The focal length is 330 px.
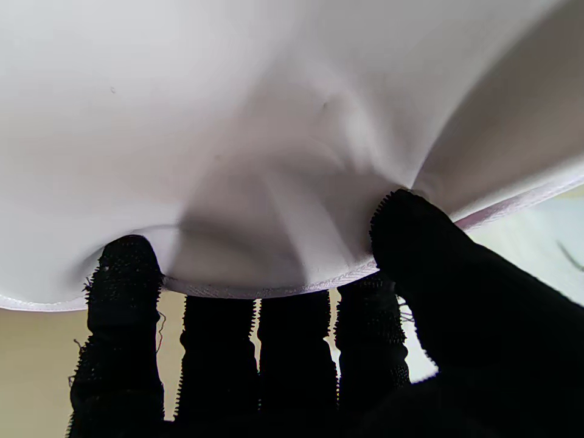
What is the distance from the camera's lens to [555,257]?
2.021ft

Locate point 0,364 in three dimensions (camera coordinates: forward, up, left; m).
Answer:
(0.235, -0.107, 0.215)

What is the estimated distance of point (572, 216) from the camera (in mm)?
691

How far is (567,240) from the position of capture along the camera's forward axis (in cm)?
66.5

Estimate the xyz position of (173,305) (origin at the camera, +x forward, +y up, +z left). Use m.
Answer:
(0.303, -0.079, 0.109)

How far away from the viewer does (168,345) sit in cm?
28.6

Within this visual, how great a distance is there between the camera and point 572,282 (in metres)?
0.611

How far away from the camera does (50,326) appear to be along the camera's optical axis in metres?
0.258

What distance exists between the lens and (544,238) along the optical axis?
0.623m

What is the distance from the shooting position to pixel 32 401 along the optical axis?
0.231m

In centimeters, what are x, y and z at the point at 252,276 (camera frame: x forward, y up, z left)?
(11.3, -2.0, 1.3)

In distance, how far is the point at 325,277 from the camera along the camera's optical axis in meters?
0.115
